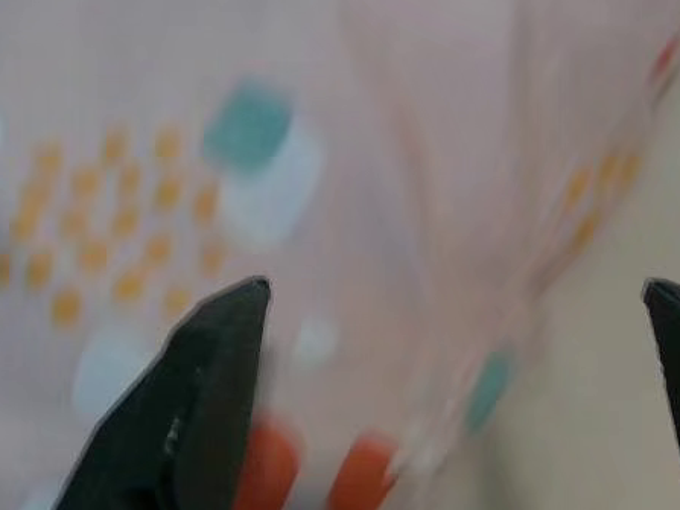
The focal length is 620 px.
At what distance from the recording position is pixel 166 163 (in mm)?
138

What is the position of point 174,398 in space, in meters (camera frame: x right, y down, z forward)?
(-0.020, 0.017, 0.078)

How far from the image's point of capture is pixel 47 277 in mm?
131

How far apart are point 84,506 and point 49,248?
0.078 meters

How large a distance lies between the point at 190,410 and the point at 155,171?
0.243 feet

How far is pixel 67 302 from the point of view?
130 mm

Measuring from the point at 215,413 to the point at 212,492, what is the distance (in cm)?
1.0

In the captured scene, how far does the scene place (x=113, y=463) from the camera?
71 mm

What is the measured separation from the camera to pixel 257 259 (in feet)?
0.442

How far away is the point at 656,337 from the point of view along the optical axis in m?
0.106

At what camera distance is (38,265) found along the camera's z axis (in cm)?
13.2

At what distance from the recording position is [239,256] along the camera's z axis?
5.29 inches

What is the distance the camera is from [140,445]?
7.3 cm

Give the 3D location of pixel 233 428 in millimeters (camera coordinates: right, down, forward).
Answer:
(-15, 25, 91)

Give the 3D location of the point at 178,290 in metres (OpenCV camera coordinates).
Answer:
(-0.033, 0.007, 0.132)

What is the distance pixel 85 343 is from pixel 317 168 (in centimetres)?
5.9
